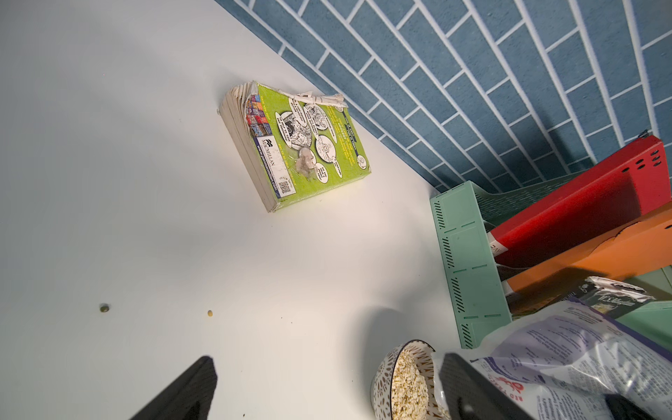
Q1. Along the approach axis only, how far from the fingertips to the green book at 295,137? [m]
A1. 0.229 meters

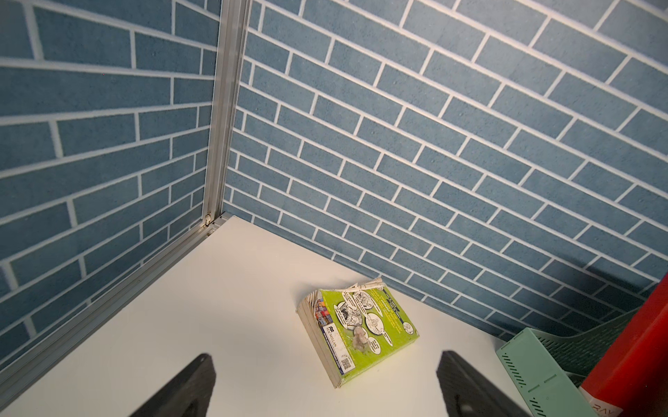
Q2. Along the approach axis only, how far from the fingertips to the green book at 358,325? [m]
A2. 0.206 meters

